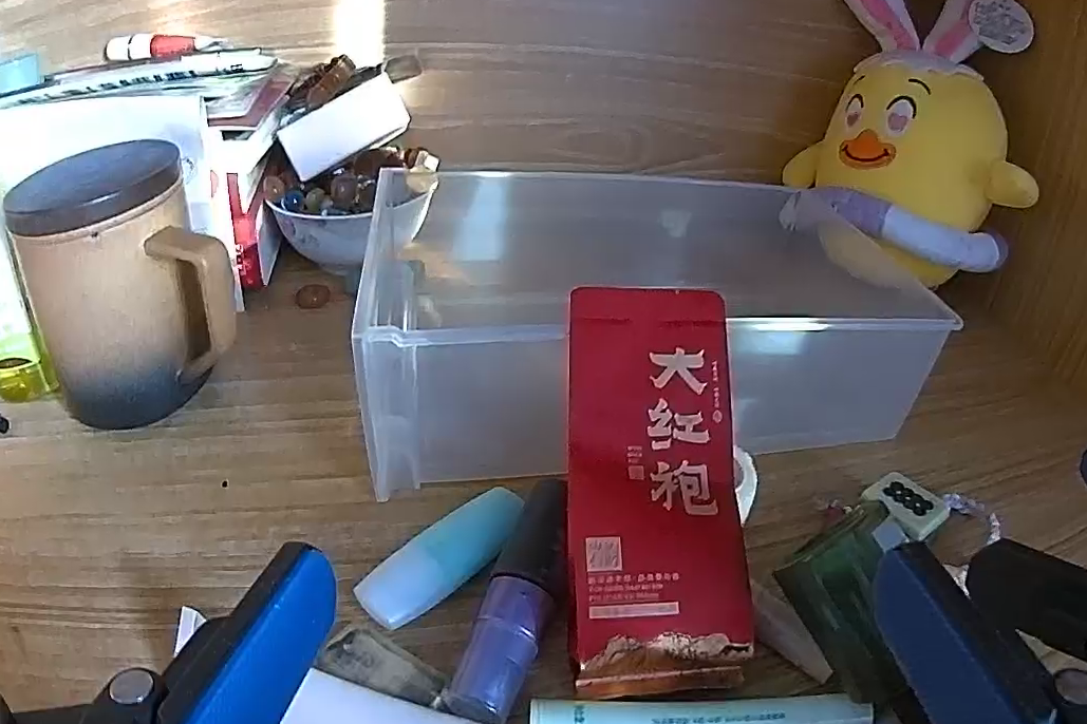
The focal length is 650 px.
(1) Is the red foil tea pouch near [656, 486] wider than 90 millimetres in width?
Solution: No
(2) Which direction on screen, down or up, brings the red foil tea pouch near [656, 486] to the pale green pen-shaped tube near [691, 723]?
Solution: Down
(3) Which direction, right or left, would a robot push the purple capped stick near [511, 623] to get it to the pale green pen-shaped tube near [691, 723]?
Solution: Right
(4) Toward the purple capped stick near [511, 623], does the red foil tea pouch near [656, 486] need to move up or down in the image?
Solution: Down
